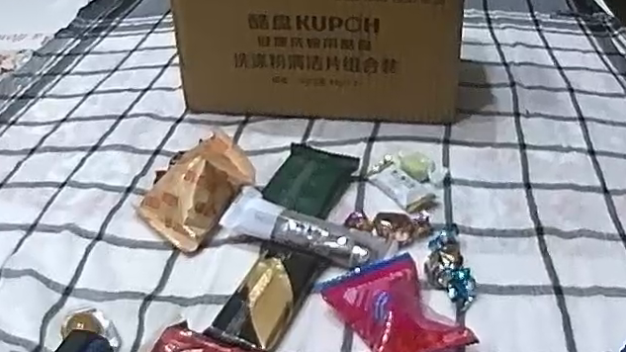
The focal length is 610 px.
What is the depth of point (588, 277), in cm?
35.2
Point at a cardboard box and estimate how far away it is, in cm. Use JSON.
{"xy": [333, 14], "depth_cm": 45.2}
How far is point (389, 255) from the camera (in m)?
0.37
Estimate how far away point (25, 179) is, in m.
0.44
